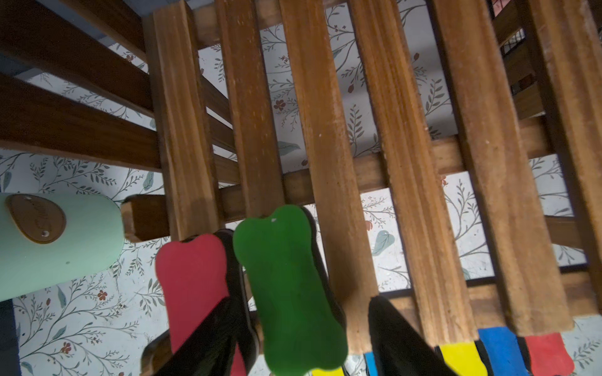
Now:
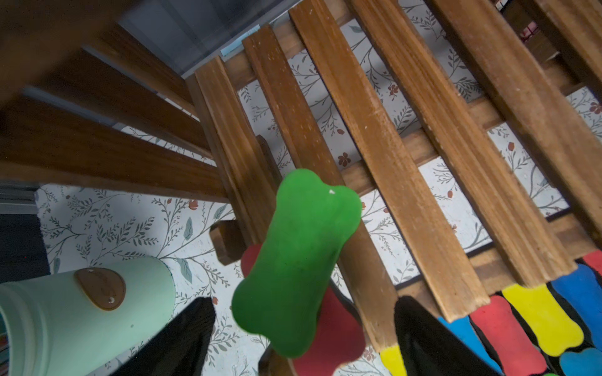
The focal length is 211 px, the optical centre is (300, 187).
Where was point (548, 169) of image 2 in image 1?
[487, 232]
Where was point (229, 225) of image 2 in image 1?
[151, 200]
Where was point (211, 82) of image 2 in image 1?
[169, 30]
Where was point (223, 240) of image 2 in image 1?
[133, 216]
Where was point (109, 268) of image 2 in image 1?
[51, 200]
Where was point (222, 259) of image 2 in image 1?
[128, 236]
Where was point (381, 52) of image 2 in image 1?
[361, 52]
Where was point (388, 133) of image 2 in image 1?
[341, 149]
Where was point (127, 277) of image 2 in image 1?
[70, 213]
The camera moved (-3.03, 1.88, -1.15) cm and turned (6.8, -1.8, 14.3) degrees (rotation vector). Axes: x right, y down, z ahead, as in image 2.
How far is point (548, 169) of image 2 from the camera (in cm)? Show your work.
Same point in image 1: (487, 232)
Lens distortion: small
Without the rotation = (487, 232) rotated by (-6.8, 1.8, -14.3) degrees = (512, 209)
Disparity in y = 209 − 169 = 40 px
Pixels from centre = 209 − 187 = 22 px
Depth = (focal length × move down − pixels from centre × move ahead) / disparity = (211 × 1.88 − 22 × (-1.15)) / 40 = (396.68 − (-25.3)) / 40 = 421.98 / 40 = 10.5 cm
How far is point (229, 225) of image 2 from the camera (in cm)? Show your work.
Same point in image 1: (151, 200)
Lens distortion: small
Without the rotation = (151, 200) rotated by (-6.8, 1.8, -14.3) degrees = (168, 261)
Disparity in x = 168 − 229 = -61 px
Pixels from centre = 168 − 300 = -132 px
Depth = (focal length × move right − pixels from centre × move ahead) / disparity = (211 × (-3.03) − (-132) × (-1.15)) / (-61) = (-639.33 − 151.8) / (-61) = -791.13 / (-61) = 13.0 cm
